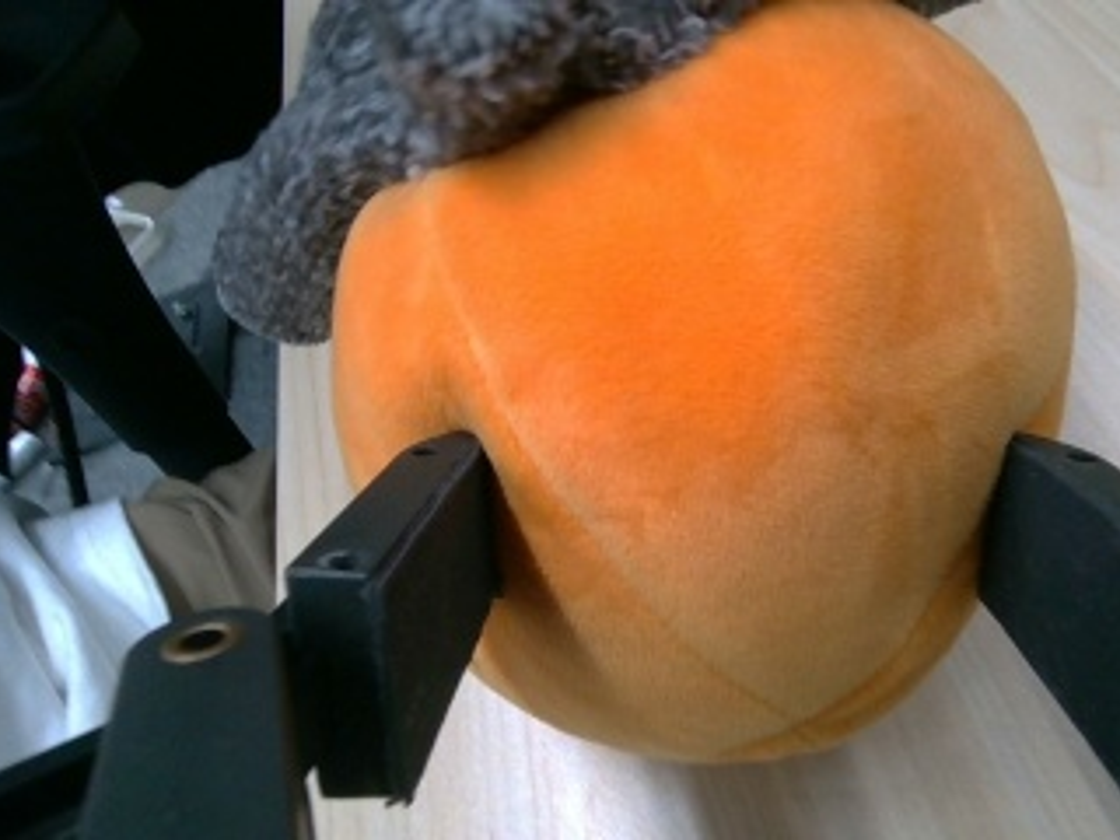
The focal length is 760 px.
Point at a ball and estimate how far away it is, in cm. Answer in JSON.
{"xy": [712, 369], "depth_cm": 7.6}
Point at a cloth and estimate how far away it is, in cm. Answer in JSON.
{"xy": [449, 89], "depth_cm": 9.0}
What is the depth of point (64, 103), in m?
0.278
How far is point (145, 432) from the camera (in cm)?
45.8
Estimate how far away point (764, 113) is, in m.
0.079
